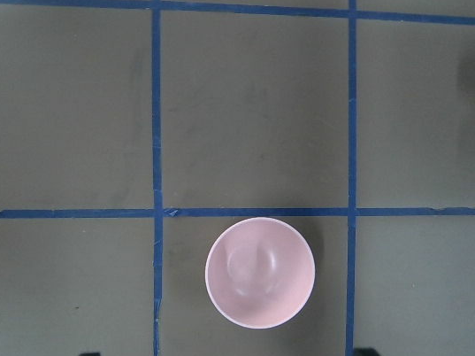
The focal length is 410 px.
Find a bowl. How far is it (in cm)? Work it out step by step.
Pixel: (259, 264)
Endpoints: (260, 218), (260, 328)
Size in pixels = 328 - 218 = 110 px
Real size ≈ 11.9 cm
Distance from the camera = focal length * real size / size in pixels = 410 * 11.9 / 110 = 44.4 cm
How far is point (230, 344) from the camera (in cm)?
49.2
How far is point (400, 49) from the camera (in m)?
0.49
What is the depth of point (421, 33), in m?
0.50
